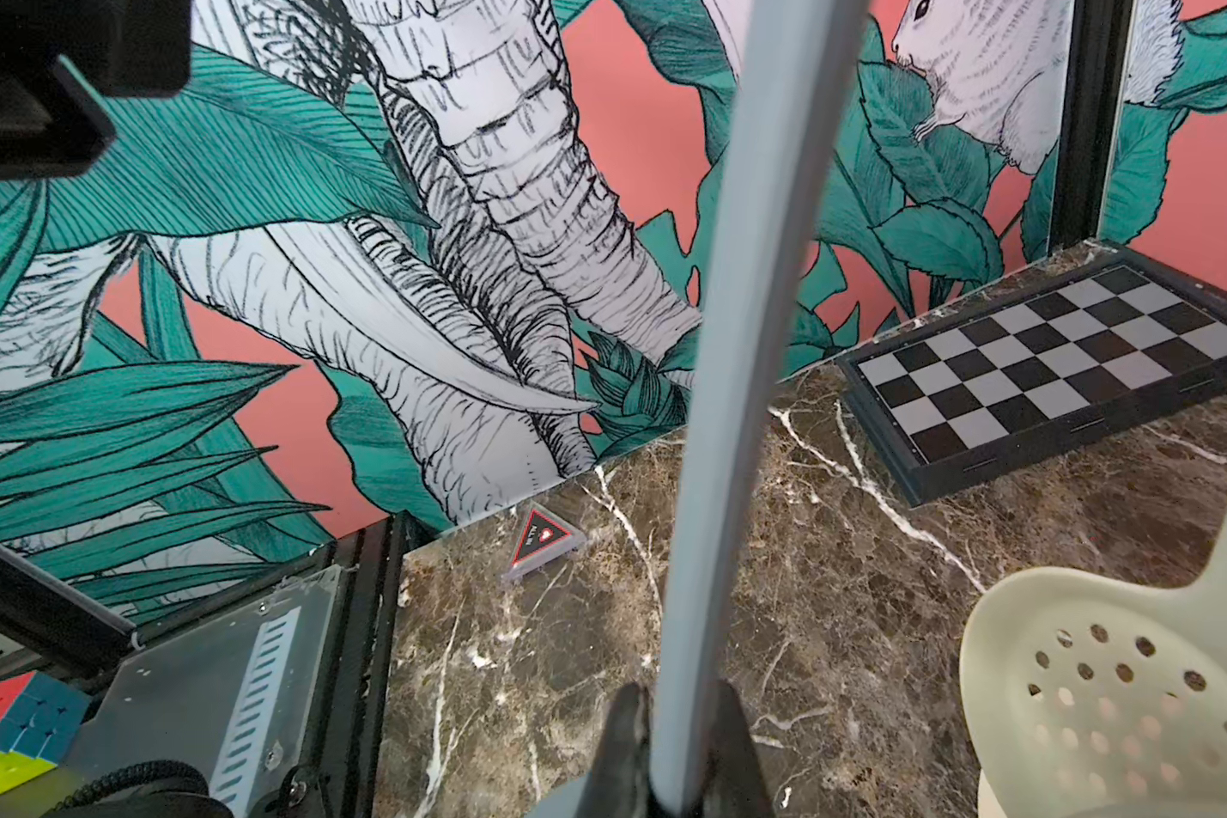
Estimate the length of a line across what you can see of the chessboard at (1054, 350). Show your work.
True size ≈ 12.8 cm
Endpoints: (1031, 289), (1089, 442)
Apparent size = √((1089 − 1031)² + (442 − 289)²) = 164 px
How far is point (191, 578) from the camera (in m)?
0.543
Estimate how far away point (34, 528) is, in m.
0.474
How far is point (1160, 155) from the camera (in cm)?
49.4
